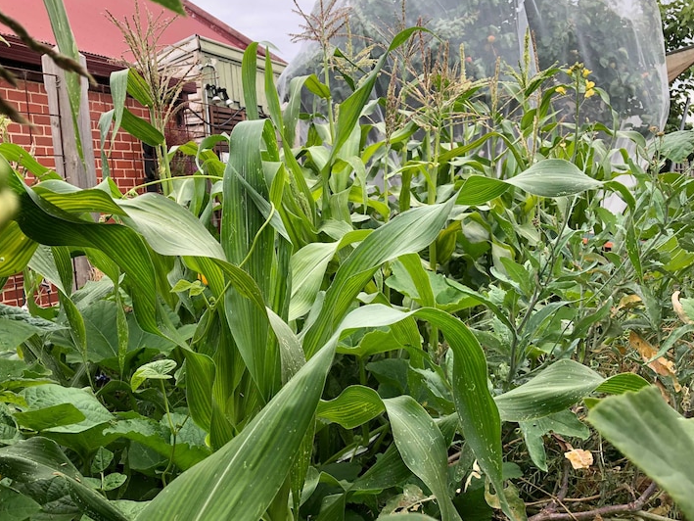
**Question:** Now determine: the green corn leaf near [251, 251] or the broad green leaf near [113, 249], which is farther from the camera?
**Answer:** The green corn leaf is farther.

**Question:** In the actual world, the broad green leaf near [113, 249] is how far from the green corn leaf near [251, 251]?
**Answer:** Around 0.27 m.

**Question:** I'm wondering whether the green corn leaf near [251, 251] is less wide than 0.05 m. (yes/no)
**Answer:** no

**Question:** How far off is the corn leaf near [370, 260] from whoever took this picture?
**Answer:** 1.24 m, roughly.

